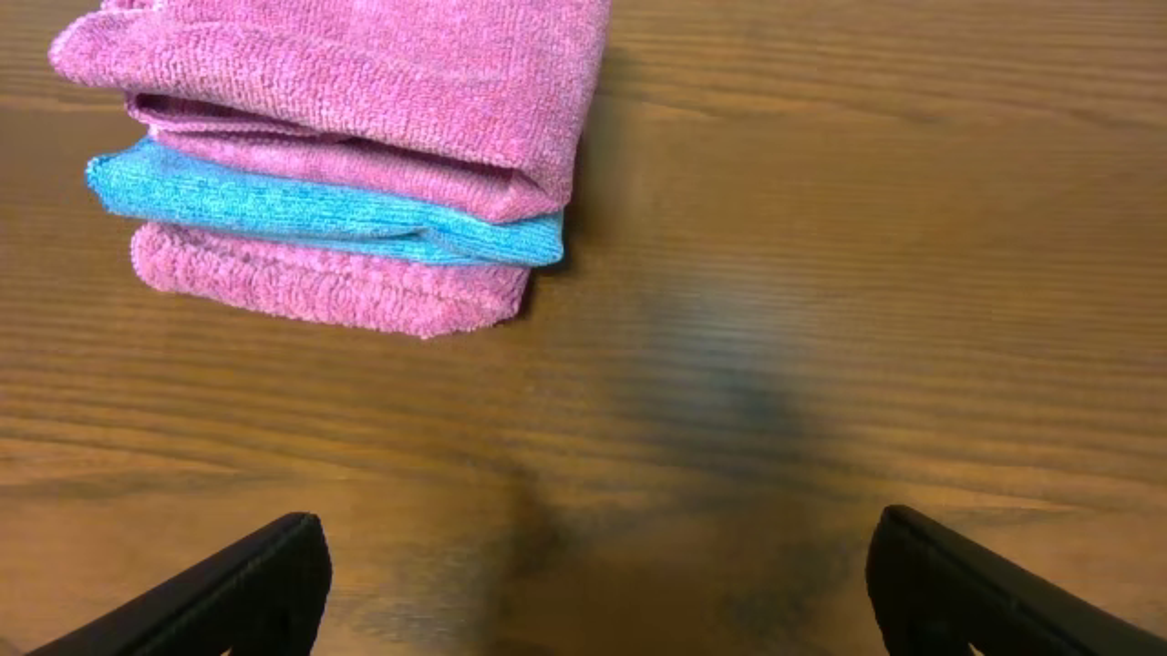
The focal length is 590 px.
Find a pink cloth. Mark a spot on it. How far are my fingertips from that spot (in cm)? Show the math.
Where the fingertips would meet: pixel (582, 538), depth ~ 9.5 cm
Pink cloth: pixel (347, 164), depth ~ 18.7 cm
Forward = object depth - fingertip depth = 18.7 - 9.5 = 9.2 cm
Right of the fingertips ~ -7.6 cm
Down from the fingertips ~ -8.6 cm
Distance = sqrt(forward**2 + right**2 + down**2) = sqrt(9.2**2 + (-7.6)**2 + (-8.6)**2) = 14.7 cm
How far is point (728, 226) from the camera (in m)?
0.25
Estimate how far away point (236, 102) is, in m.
0.16
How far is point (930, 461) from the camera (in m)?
0.19
